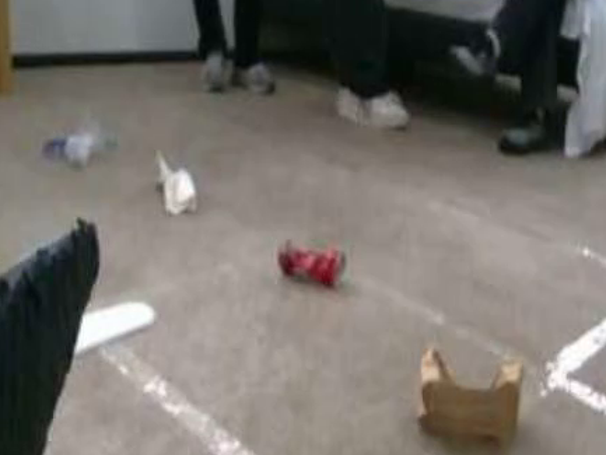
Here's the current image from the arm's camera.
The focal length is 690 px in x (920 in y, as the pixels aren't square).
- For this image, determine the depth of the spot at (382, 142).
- Estimated at 99.2 inches.
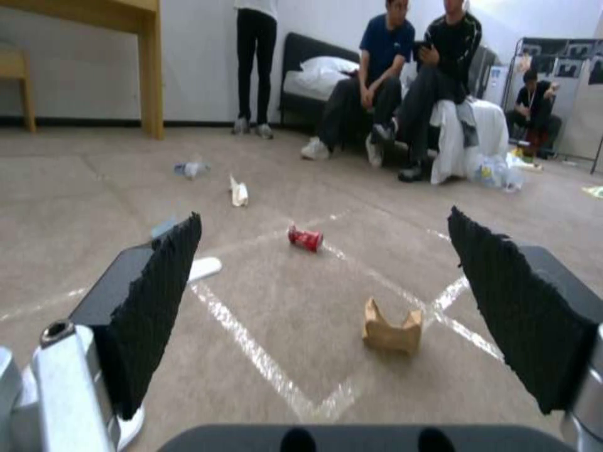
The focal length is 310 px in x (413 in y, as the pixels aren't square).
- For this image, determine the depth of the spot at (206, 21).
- Estimated at 110.9 inches.
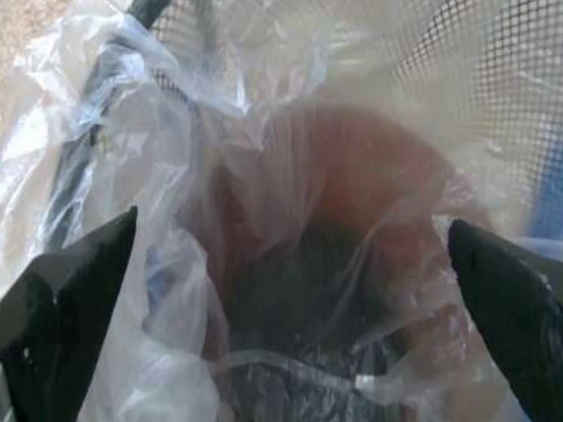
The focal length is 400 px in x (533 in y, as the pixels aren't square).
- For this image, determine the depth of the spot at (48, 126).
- Estimated at 4.5 inches.
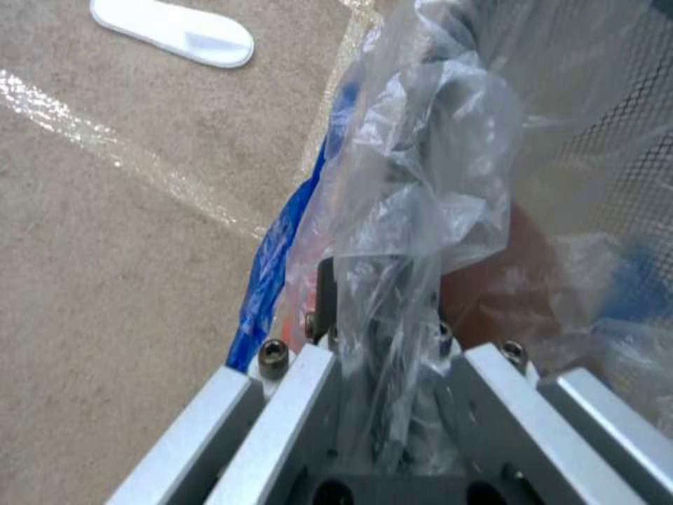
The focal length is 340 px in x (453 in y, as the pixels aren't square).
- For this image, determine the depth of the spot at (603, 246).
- Estimated at 7.7 inches.
